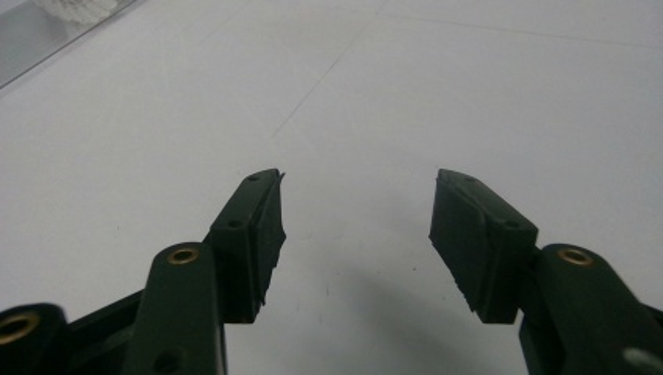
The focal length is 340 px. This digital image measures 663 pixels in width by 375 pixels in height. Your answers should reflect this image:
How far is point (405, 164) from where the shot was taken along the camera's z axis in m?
0.165

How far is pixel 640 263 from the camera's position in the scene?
0.124m

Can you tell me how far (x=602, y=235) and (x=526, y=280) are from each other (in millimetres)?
90

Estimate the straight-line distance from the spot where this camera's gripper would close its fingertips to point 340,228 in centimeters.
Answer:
4.0

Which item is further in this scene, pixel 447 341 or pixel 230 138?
pixel 230 138

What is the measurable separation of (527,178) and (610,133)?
0.050 meters

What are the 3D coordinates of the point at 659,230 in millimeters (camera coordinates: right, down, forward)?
(126, 17, 130)

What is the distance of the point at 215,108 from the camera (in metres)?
0.216

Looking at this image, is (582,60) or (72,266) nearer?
(72,266)

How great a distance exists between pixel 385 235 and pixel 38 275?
16.4 cm

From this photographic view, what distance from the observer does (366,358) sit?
118 mm

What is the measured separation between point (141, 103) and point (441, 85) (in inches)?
7.75

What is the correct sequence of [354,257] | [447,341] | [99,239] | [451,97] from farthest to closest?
1. [451,97]
2. [99,239]
3. [354,257]
4. [447,341]

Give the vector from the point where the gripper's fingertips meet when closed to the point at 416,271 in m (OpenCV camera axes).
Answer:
(0.025, 0.026, 0.021)

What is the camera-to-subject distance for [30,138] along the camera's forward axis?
0.229 m

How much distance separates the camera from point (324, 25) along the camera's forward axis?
10.02 inches

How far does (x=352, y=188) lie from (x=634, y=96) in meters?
0.151

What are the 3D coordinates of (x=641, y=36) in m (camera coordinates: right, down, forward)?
(0.181, -0.088, 0.197)

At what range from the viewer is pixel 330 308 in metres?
0.130

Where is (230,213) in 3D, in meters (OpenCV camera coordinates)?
(-0.023, 0.006, 0.077)

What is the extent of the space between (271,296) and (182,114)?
0.141 m

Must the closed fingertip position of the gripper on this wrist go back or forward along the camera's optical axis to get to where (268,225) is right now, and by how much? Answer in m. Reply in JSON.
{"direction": "back", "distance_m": 0.030}

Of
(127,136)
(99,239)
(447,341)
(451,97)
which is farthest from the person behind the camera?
(127,136)

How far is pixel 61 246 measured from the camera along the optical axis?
169 millimetres

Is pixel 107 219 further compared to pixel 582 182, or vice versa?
pixel 107 219

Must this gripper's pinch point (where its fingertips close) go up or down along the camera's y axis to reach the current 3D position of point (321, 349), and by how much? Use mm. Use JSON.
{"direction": "down", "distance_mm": 52}

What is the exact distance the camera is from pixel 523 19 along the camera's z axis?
0.223 metres
